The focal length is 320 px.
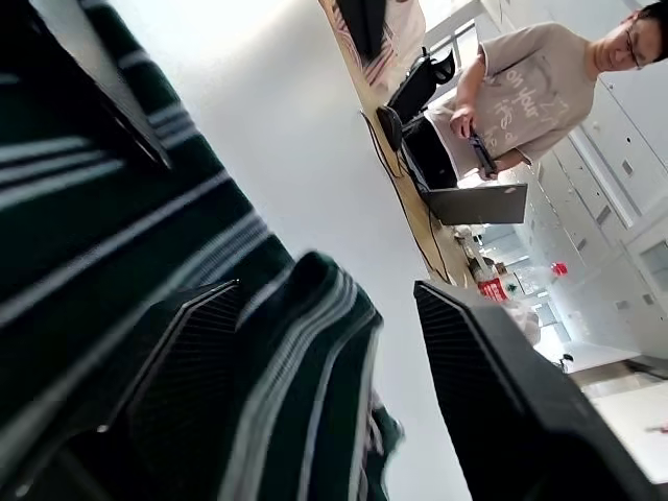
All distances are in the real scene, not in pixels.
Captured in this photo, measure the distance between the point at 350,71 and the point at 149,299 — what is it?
64.3cm

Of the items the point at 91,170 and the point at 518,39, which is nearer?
the point at 91,170

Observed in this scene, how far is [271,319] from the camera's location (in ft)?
0.382

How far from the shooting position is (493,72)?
1.069m

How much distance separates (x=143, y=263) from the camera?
0.092 meters

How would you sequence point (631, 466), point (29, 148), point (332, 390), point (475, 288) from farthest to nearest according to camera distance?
1. point (475, 288)
2. point (332, 390)
3. point (29, 148)
4. point (631, 466)

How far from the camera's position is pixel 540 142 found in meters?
1.140

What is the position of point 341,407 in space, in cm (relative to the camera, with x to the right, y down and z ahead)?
(0.4, 5.2, 12.0)

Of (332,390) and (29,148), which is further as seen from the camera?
(332,390)

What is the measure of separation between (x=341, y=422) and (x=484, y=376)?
7.3cm

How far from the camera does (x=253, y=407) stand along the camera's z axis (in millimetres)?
95

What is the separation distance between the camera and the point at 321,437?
0.108 m

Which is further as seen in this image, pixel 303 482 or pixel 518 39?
pixel 518 39

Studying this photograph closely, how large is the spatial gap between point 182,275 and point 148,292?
12mm

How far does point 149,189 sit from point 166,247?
20mm

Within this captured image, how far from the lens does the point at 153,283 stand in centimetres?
9.2

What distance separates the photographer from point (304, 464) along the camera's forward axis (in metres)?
0.098

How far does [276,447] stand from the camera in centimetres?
9.4

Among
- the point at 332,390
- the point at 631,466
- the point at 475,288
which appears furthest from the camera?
the point at 475,288

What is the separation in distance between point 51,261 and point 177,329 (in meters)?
0.037

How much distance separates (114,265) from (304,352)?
0.066 metres

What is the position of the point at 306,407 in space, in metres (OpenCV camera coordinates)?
(-0.009, 0.047, 0.108)

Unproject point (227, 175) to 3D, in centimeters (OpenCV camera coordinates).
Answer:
(-4.5, -4.0, 13.5)
